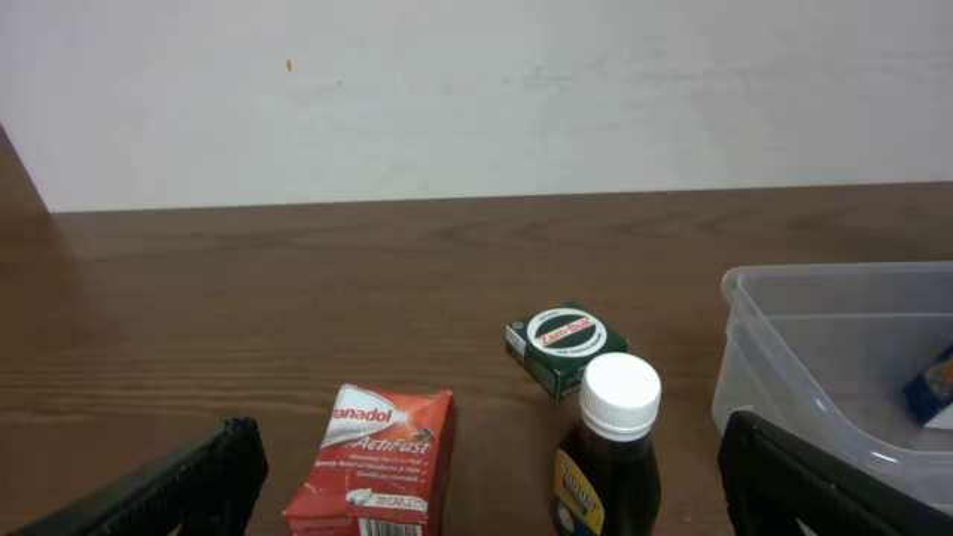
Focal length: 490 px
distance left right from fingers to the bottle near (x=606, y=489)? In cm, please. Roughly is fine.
right 5 cm
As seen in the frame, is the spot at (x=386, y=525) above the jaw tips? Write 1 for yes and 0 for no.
0
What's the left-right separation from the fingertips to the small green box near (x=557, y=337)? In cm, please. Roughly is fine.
right 6 cm
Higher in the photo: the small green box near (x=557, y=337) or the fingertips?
the small green box near (x=557, y=337)
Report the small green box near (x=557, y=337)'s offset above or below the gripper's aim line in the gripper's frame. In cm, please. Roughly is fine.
down 12 cm
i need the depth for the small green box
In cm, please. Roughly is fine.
roughly 34 cm
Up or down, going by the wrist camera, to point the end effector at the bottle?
down
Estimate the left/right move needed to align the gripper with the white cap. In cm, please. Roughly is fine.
right 5 cm
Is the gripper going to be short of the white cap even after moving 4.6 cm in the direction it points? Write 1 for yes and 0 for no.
1
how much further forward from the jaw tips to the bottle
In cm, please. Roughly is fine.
roughly 7 cm
